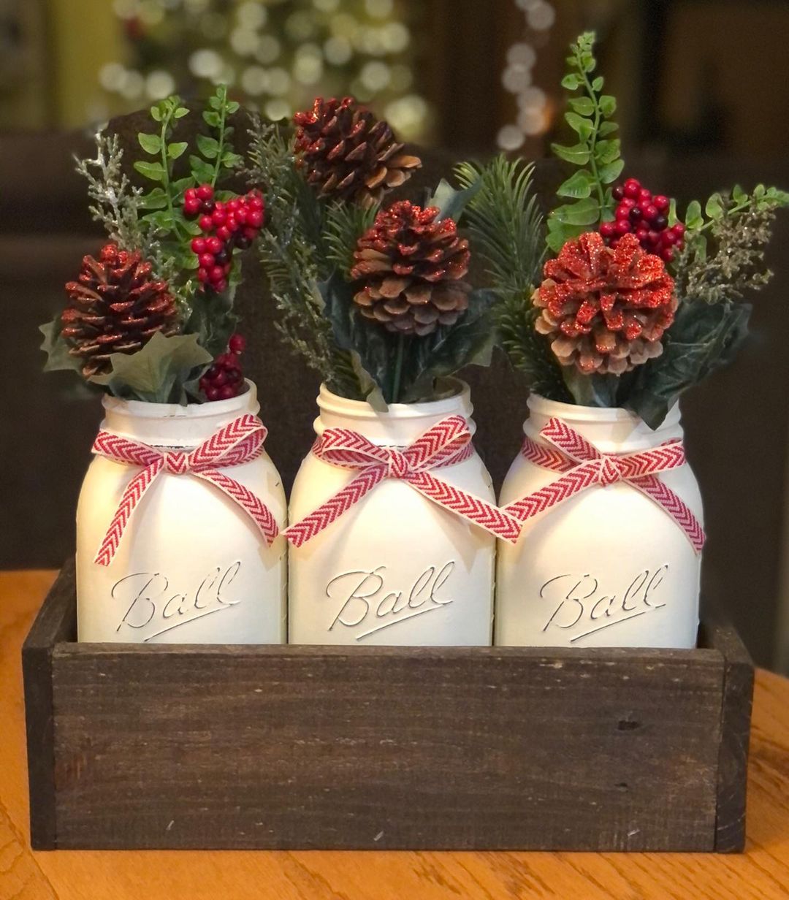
Depth estimate for the white mason jar located at 181,540, please. (in mm) Answer: 766 mm
how far away is the jar with ribbon bow located at 173,395 from the camera in this shot
(in mm) Answer: 781 mm
the depth at the red and white chevron ribbon located at 404,470? (in mm) Answer: 762 mm
Has pixel 328,608 got more than 1000 mm of space between it and the camera? Answer: no
